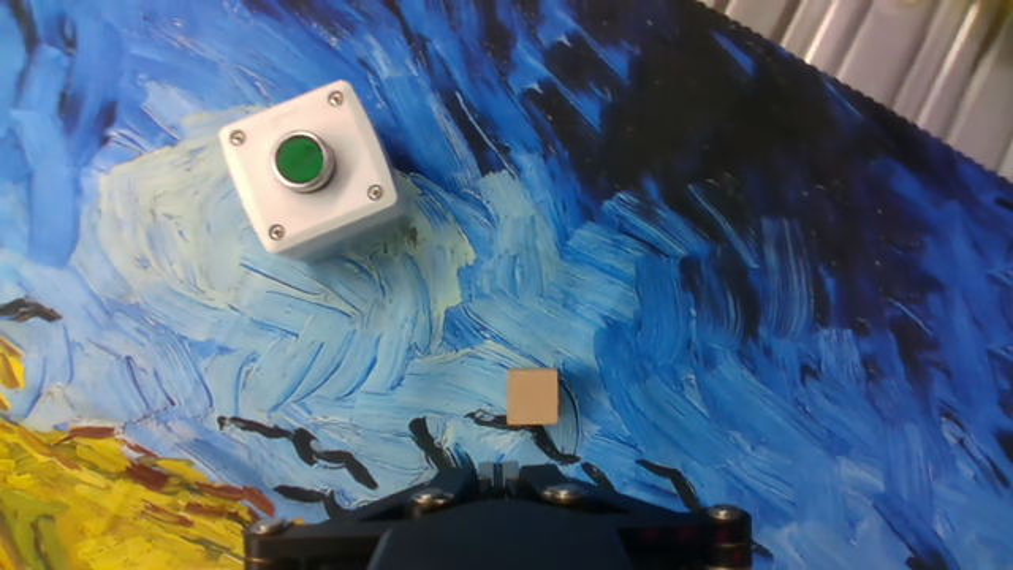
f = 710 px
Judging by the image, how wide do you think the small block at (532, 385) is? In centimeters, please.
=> 2.7 centimeters.
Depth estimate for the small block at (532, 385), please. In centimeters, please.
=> 39.5 centimeters.
